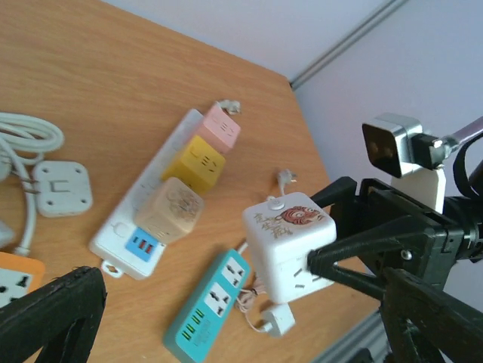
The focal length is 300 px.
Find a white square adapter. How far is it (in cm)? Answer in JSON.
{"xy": [287, 226], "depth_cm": 20.6}
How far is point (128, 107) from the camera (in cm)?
47.4
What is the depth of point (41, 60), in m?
0.410
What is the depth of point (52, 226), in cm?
33.3
